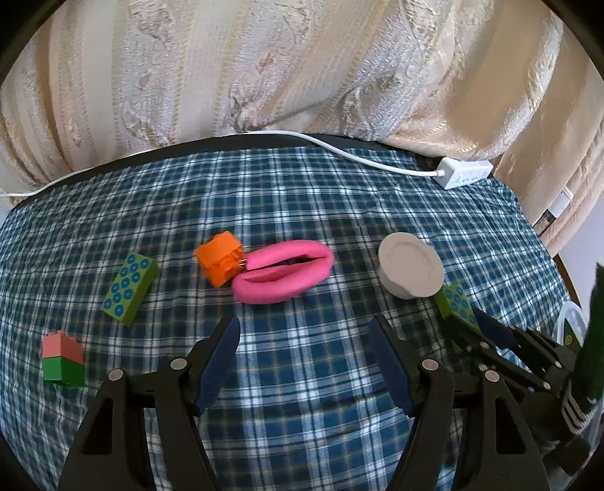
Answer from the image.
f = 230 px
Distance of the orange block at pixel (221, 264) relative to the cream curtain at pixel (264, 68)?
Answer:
Approximately 9.9 in.
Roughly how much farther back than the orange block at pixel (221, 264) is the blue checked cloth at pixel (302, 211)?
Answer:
Approximately 2.9 in.
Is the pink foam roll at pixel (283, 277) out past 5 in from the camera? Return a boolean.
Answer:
True
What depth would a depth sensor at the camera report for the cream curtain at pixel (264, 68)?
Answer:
Approximately 8.7 in.
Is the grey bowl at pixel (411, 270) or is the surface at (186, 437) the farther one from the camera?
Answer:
The grey bowl at pixel (411, 270).
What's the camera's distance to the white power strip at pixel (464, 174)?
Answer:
Approximately 11.3 in.
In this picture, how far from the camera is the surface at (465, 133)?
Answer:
Approximately 10.4 in.
